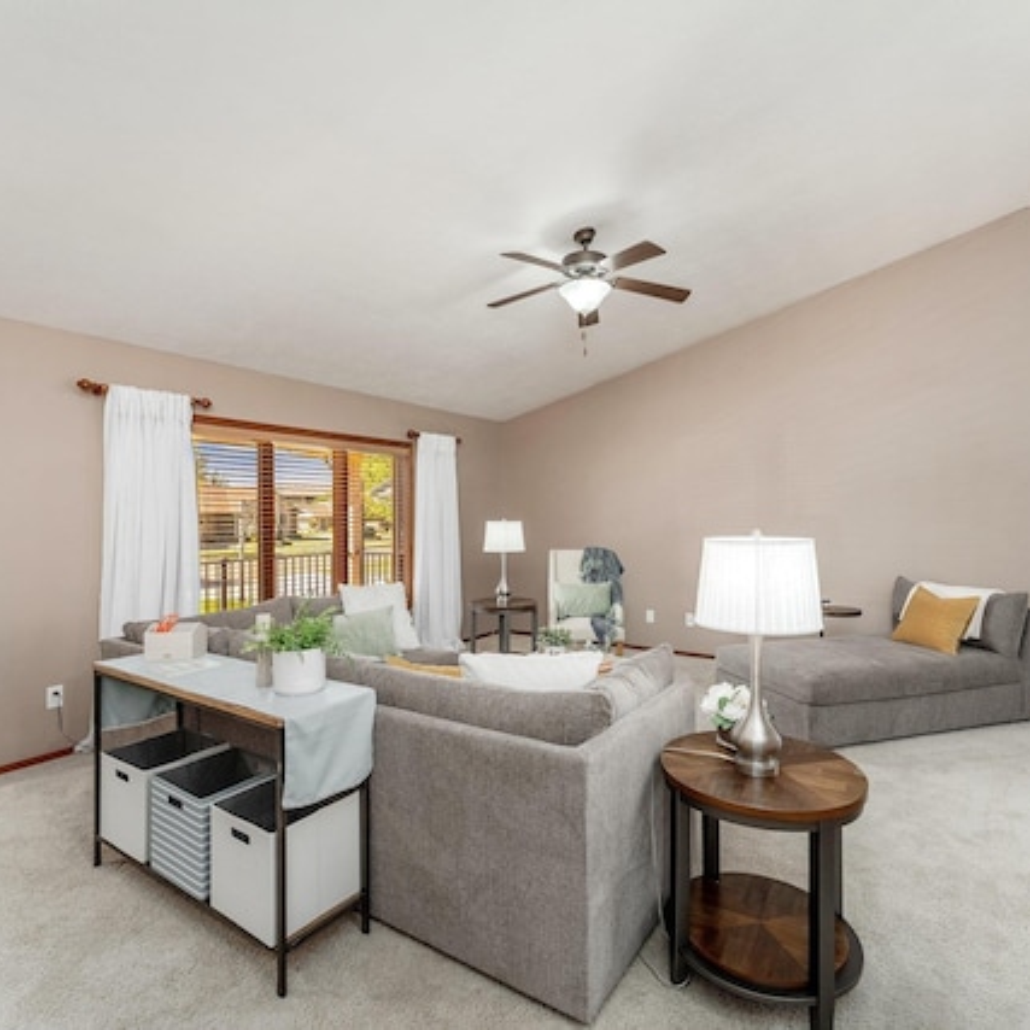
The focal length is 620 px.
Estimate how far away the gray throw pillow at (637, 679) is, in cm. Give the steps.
Edge pixels: (597, 694), (669, 645)
Actual span ≈ 30.1 cm
Span in the image = sqrt((669 - 597)^2 + (694 - 645)^2) = 87 px
Distance = focal length * actual span / span in the image = 620 * 30.1 / 87 = 214.5 cm
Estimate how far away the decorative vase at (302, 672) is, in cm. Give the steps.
Edge pixels: (271, 672), (326, 672)
Actual span ≈ 18.1 cm
Span in the image = 326 - 271 = 55 px
Distance = focal length * actual span / span in the image = 620 * 18.1 / 55 = 204.0 cm
